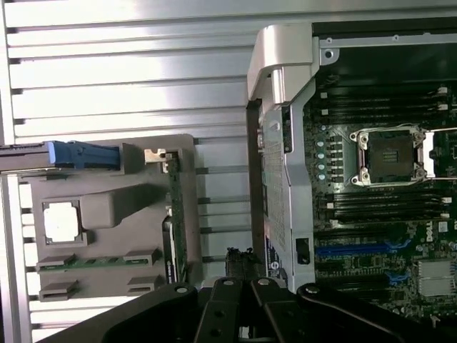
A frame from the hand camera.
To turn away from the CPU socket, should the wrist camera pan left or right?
left

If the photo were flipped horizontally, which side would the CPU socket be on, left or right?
left

